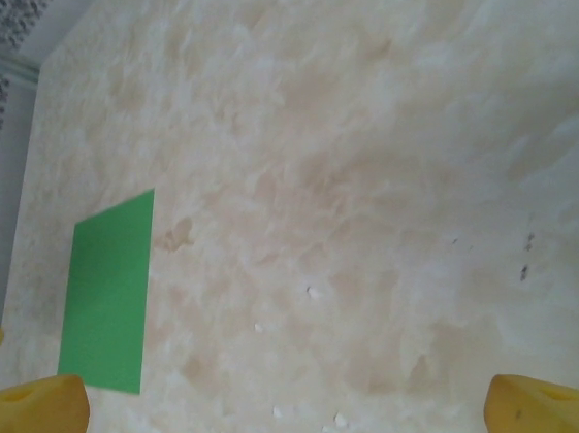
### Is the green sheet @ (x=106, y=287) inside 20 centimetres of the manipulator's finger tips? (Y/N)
N

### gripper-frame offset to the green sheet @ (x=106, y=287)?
19.2 centimetres left, 16.1 centimetres down, 30.5 centimetres forward

